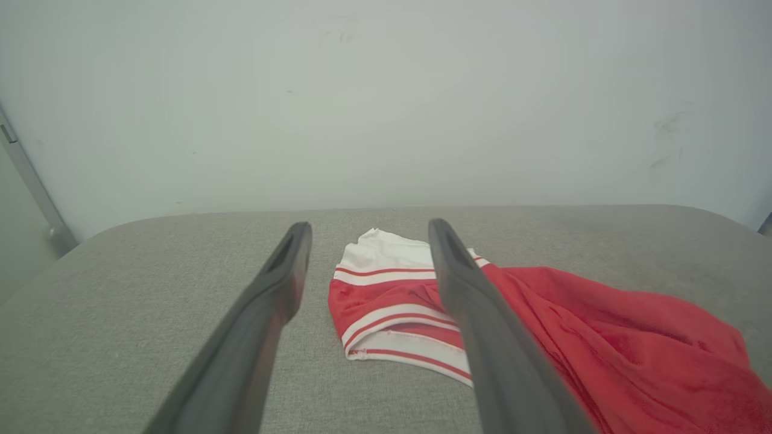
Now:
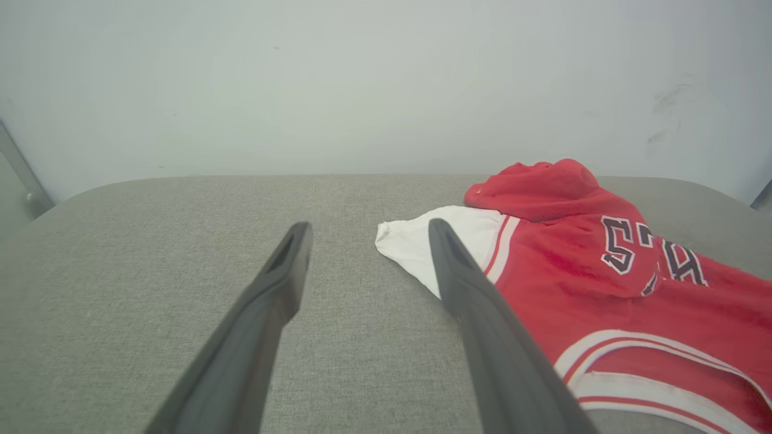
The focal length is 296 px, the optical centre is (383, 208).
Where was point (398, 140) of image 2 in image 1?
[405, 173]
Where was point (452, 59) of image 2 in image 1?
[453, 98]
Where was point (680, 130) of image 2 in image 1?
[680, 155]
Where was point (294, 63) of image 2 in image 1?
[305, 105]
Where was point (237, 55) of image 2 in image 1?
[252, 99]
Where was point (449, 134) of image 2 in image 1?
[453, 166]
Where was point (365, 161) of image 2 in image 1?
[373, 194]
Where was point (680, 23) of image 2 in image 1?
[671, 55]
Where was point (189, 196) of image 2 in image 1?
[207, 235]
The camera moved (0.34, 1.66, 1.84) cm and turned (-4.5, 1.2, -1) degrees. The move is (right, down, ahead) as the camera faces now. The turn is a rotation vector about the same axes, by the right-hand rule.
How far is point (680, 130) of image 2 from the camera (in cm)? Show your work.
Same point in image 1: (680, 155)
Lens distortion: too large to triangulate
Depth by eye: about 67.2 cm
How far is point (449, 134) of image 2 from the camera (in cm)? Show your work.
Same point in image 1: (453, 166)
Lens distortion: small
Without the rotation = (453, 166) rotated by (4.5, -1.2, 1) degrees = (448, 143)
Parallax in y = 143 - 134 = 9 px, too small to triangulate
Depth by eye: about 62.3 cm
